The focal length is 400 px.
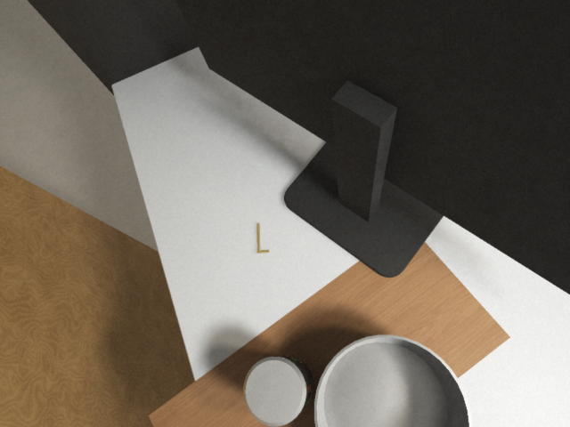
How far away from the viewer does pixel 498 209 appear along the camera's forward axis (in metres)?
0.39

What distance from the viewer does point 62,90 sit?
2.04 meters

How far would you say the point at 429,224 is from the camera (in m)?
0.59

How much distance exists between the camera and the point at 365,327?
564mm

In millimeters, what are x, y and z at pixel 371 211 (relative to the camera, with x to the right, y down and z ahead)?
(125, -3, 572)

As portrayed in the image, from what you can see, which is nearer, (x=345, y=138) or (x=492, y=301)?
(x=345, y=138)

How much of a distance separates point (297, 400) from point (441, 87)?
1.161ft

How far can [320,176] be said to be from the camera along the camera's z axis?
64.3cm

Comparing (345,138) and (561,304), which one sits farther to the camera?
(561,304)

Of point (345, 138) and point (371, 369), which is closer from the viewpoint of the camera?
point (345, 138)

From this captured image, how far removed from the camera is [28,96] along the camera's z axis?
206.4cm

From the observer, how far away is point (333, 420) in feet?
1.73

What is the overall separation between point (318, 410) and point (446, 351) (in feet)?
0.65

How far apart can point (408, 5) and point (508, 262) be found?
43.7 centimetres

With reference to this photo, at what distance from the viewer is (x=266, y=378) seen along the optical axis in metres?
0.46

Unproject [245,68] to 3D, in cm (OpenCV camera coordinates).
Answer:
(-5.2, -18.9, 51.8)

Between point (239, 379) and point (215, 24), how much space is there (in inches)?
18.57
